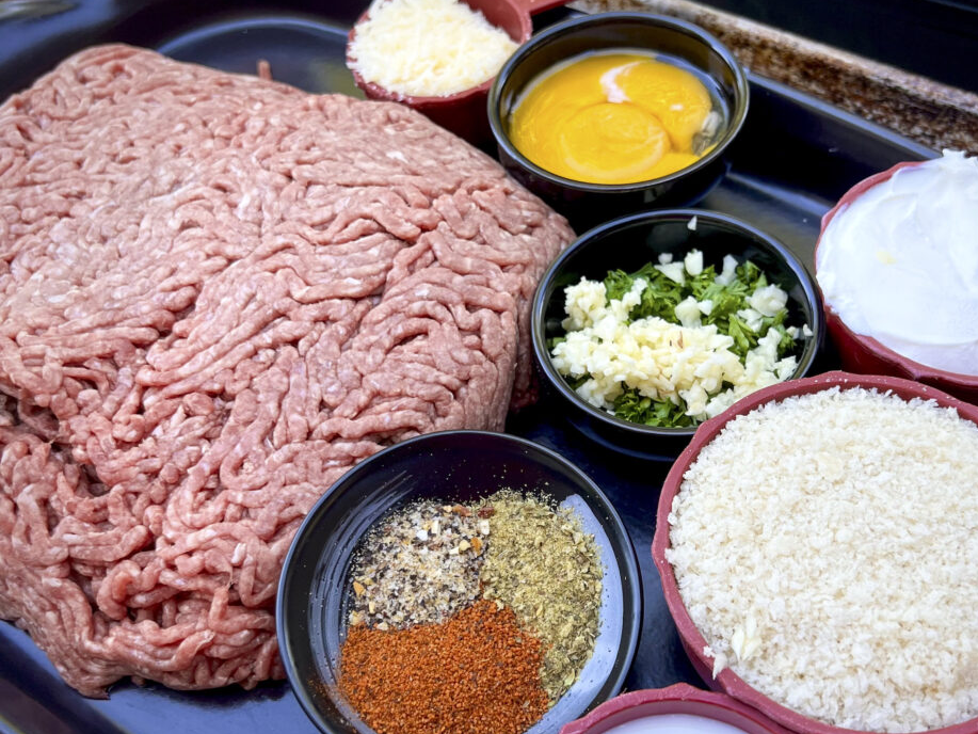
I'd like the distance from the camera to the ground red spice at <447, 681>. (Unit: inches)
The depth is 13.9 in.

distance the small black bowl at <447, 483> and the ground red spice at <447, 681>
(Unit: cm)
roughly 5.5 cm

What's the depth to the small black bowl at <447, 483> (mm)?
It's 383 mm away.

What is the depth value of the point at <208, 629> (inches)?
Looks like 14.1 in.

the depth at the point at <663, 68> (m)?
I'd say 0.467 m.

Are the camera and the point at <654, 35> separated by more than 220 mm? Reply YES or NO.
YES

